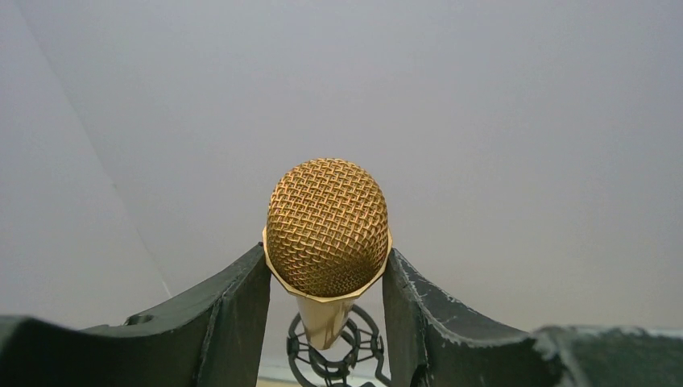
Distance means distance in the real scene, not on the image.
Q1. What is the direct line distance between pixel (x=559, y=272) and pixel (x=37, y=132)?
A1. 57.8 centimetres

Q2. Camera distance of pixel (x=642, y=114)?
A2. 28.5 centimetres

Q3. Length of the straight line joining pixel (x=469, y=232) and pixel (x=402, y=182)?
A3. 10.1 centimetres

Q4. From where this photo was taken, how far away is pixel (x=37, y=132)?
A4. 33.6 centimetres

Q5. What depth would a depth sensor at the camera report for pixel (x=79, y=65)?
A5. 34.0 centimetres

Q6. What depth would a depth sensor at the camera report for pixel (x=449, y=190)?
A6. 36.2 centimetres

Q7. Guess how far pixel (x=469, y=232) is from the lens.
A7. 39.0 centimetres

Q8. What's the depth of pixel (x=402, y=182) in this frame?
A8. 36.5 centimetres

